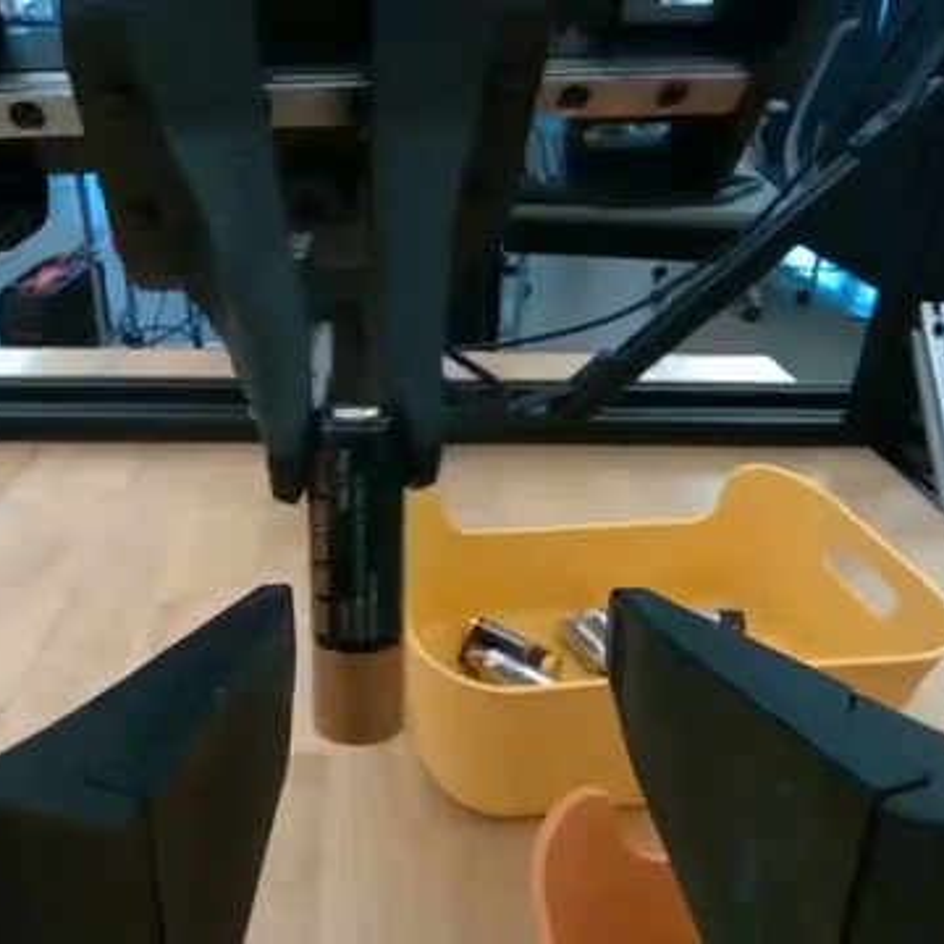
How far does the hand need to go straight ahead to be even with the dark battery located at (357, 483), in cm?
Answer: 1.3
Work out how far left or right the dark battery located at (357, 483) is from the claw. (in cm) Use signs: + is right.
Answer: -1.4
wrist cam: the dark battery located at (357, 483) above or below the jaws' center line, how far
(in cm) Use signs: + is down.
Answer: -1.5
